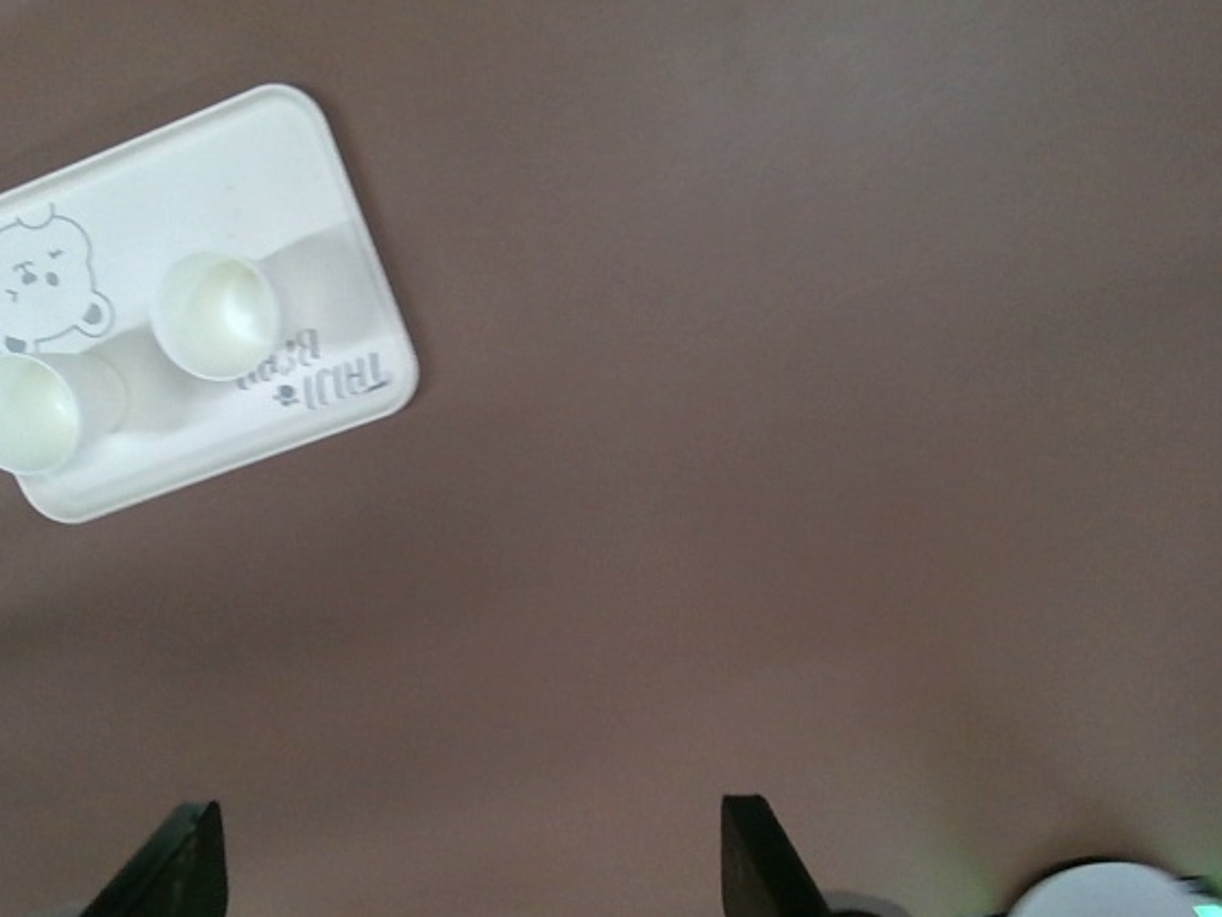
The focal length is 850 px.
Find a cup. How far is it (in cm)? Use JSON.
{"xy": [33, 410], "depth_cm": 53.1}
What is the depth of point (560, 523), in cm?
60.7
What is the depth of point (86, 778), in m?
0.693
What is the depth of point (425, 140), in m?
0.539
